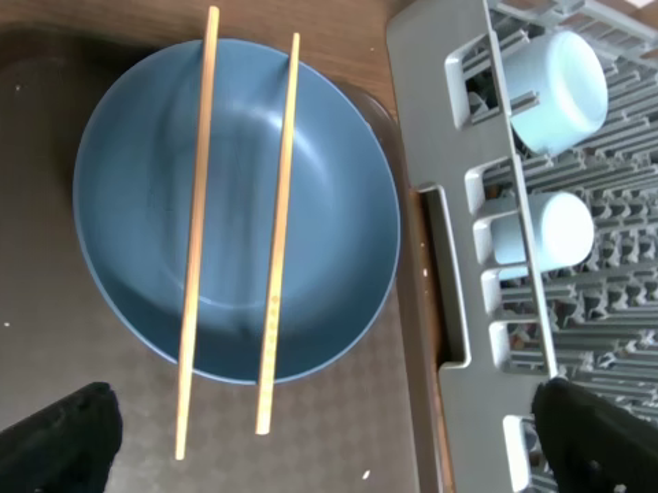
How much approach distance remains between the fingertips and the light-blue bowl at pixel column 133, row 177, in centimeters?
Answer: 17.9
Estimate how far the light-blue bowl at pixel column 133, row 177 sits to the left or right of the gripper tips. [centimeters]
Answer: 11.0 left
